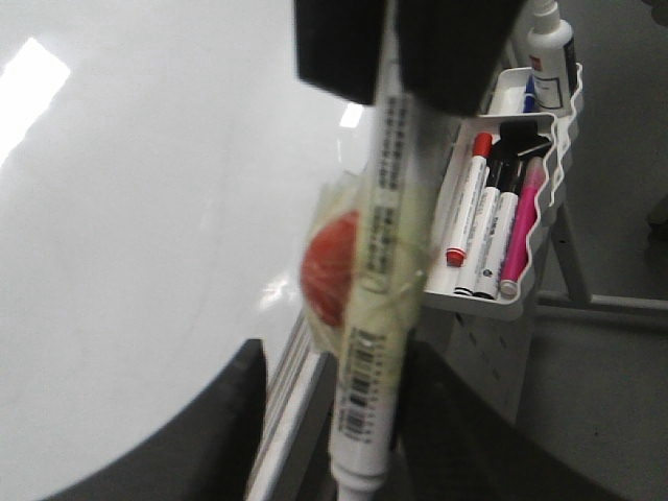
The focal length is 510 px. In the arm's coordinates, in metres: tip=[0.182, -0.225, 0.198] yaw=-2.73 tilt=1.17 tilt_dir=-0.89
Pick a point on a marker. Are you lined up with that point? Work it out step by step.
Marker: pixel (470, 187)
Where the gripper would land if lowered straight down: (332, 376)
Error right in the picture ≈ 0.002 m
Error up in the picture ≈ 0.282 m
Picture right, in the arm's axes = (cos(yaw), sin(yaw)) = (cos(-2.73), sin(-2.73)) = (-0.916, -0.400)
Picture up, in the arm's axes = (-sin(yaw), cos(yaw)) = (0.400, -0.916)
Move = error right × picture right + error up × picture up = 0.002 × (-0.916, -0.400) + 0.282 × (0.400, -0.916) = (0.111, -0.259) m
Goal = tip + move = (0.182, -0.225) + (0.111, -0.259) = (0.293, -0.484) m
Length of the move = √(0.111² + (-0.259)²) = 0.282 m
Lined up (within 0.02 m)? 0.282 ≥ 0.02, so no
